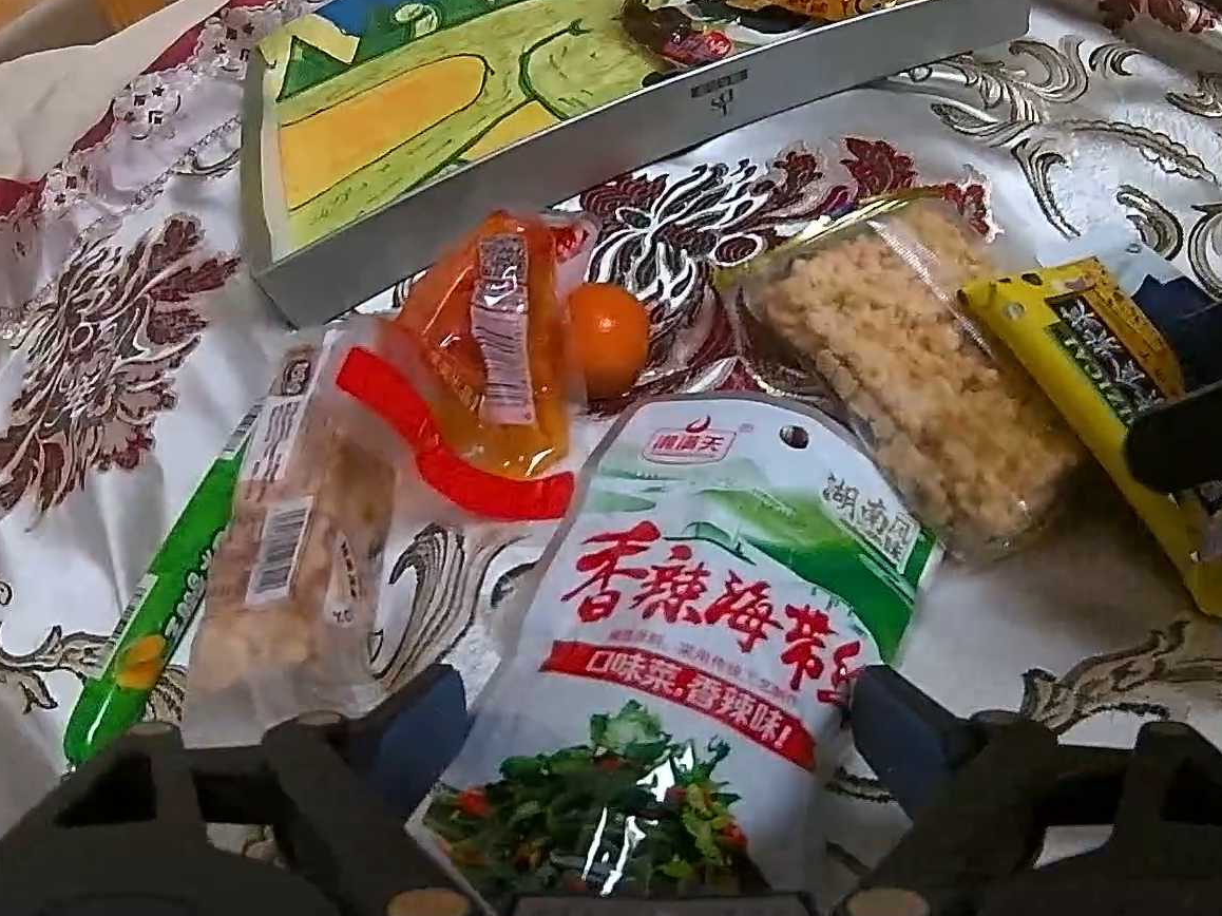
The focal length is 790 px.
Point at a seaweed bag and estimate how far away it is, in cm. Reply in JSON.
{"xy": [718, 605], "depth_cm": 15.5}
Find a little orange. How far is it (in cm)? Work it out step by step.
Pixel: (609, 325)
Opposite edges: (607, 284), (611, 401)
Span in the image = √((611 - 607)² + (401 - 284)²) = 117 px
Real span ≈ 3.5 cm
Depth = focal length · real span / span in the image = 790 · 3.5 / 117 = 23.6 cm
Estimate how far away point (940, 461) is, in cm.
18.4
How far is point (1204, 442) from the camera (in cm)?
13.3
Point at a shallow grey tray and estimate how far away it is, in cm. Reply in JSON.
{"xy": [654, 109], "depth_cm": 26.4}
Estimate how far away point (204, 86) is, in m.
0.36
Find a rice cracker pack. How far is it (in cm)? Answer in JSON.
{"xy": [908, 394], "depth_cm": 18.9}
